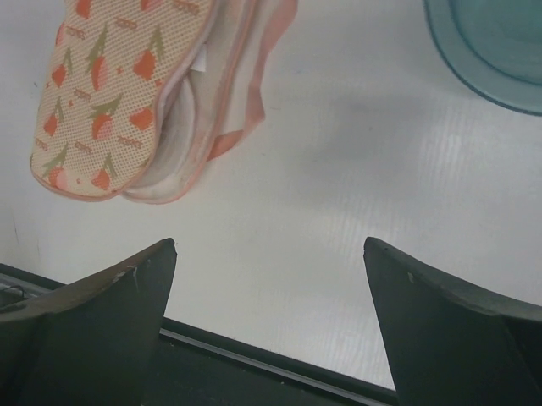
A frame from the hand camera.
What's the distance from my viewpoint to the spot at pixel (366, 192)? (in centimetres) I'd estimate 28.8 cm.
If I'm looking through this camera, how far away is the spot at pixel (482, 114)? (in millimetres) Roughly 243 mm.
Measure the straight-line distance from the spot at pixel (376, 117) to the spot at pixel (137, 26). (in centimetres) About 20.1 cm.
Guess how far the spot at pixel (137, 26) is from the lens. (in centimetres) Roughly 25.4 cm from the viewpoint.
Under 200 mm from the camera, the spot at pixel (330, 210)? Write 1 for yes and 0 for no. 0
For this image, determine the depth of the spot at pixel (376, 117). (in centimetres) Estimated at 26.8 cm.
